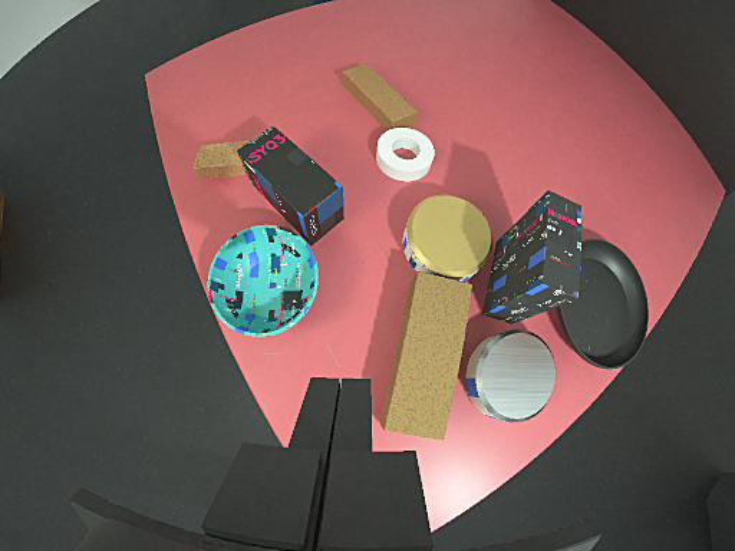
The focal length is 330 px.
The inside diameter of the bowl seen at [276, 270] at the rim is 9.4 centimeters.
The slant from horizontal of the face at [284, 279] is 0 degrees.
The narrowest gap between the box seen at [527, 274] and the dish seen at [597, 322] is 3.5 centimeters.
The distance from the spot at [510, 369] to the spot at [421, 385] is 8.2 centimeters.
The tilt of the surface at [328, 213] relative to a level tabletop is 90 degrees.
